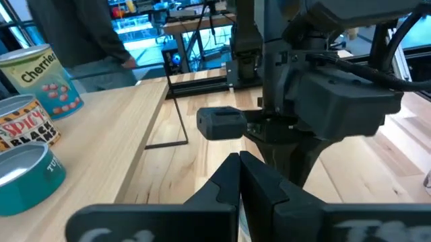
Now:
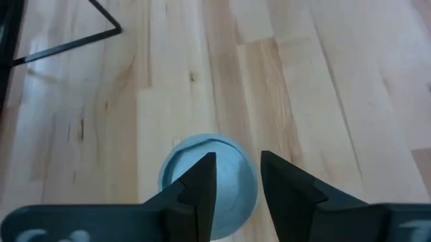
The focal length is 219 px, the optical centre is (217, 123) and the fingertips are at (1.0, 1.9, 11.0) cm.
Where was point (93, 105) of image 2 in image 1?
[159, 184]
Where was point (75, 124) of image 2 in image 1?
[142, 195]
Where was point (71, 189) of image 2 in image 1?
out of view
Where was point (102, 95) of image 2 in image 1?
[168, 178]
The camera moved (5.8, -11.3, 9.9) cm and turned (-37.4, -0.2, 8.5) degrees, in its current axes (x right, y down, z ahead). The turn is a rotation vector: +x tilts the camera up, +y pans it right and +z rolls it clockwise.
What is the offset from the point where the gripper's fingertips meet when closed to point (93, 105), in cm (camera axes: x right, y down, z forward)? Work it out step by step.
Match in image 1: (159, 184)
Lens distortion: small
Without the rotation = (159, 184) rotated by (37.4, 0.2, -8.5) degrees = (157, 44)
Parallax in x = 157 - 93 = 64 px
Pixels from centre = 157 - 217 = -60 px
Depth = (focal length · move right - pixels from centre · move ahead) / parallax = (219 · 5.8 - (-60) · 9.9) / 64 = (1270.2 - (-594)) / 64 = 1864.2 / 64 = 29.1 cm
Right of the camera ≈ -16.7 cm
Down from the camera ≈ -2.4 cm
From the fingertips = (right, down, depth) - fingertips = (-16.7, -2.4, 29.1) - (1.0, 1.9, 11.0) = (-17.7, -4.3, 18.1) cm
Is that point where the fingertips would close? no
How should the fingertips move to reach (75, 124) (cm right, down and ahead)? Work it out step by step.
Match in image 1: (142, 195)
Lens distortion: small
Without the rotation = (142, 195) rotated by (37.4, 0.2, -8.5) degrees = (144, 58)
Parallax in x = 144 - 75 = 69 px
Pixels from centre = 144 - 217 = -73 px
Depth = (focal length · move right - pixels from centre · move ahead) / parallax = (219 · 5.8 - (-73) · 9.9) / 69 = (1270.2 - (-722.7)) / 69 = 1992.9 / 69 = 28.9 cm
Right of the camera ≈ -19.1 cm
Down from the camera ≈ 0.2 cm
From the fingertips = (right, down, depth) - fingertips = (-19.1, 0.2, 28.9) - (1.0, 1.9, 11.0) = (-20.1, -1.7, 17.9) cm
Is that point where the fingertips would close? no
